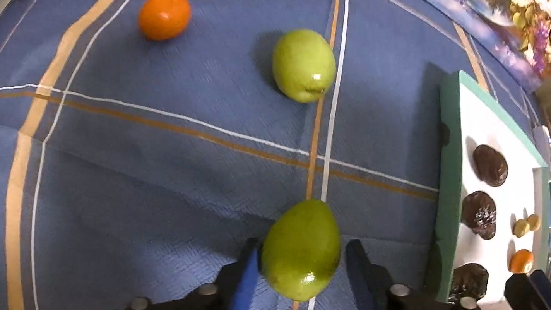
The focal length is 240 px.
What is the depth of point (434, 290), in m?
0.139
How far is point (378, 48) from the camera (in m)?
0.178
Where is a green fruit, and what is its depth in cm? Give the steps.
Position in the image: (301, 248)
Edge pixels: (269, 231), (337, 265)
Size in the image = √((337 - 269)² + (265 - 231)²) = 76 px
Real size ≈ 3.5 cm
Distance = focal length × real size / size in the image = 240 × 3.5 / 76 = 11.1 cm
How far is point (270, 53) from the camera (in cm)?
14.7
